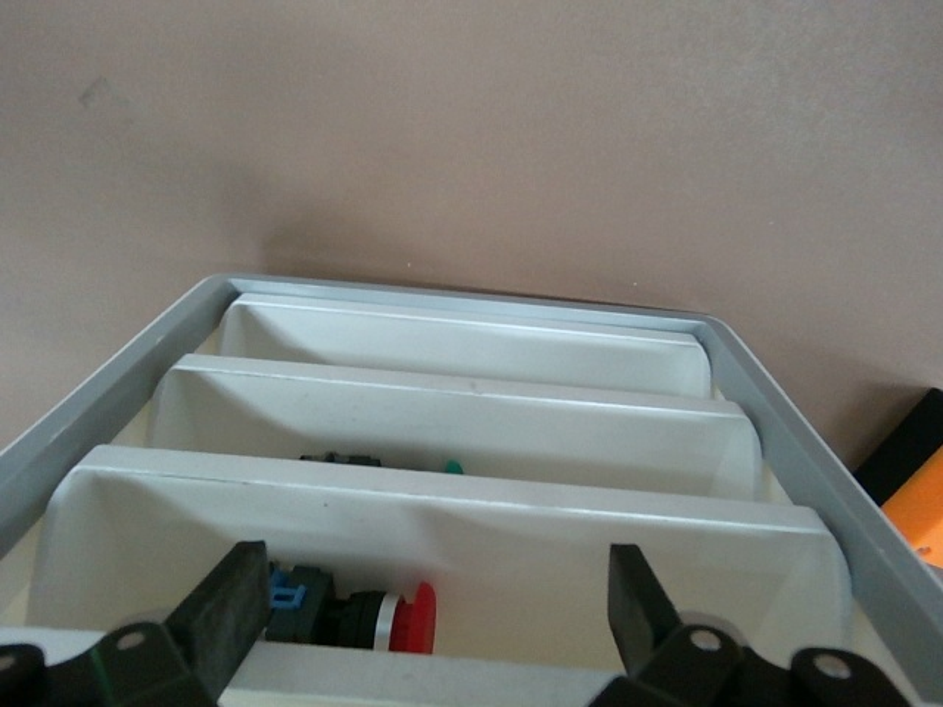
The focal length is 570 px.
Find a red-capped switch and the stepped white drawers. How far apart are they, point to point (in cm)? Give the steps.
Red-capped switch: pixel (369, 616), depth ≈ 19.7 cm
Stepped white drawers: pixel (442, 516), depth ≈ 18.8 cm
Offset across the image ≈ 4.6 cm
Depth offset = 19.7 - 18.8 = 0.9 cm
Total distance = sqrt(offset across the image^2 + depth offset^2) = sqrt(4.6^2 + 0.9^2) = 4.7 cm
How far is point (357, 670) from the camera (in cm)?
13.5
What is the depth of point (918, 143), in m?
0.269
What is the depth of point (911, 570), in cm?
16.2
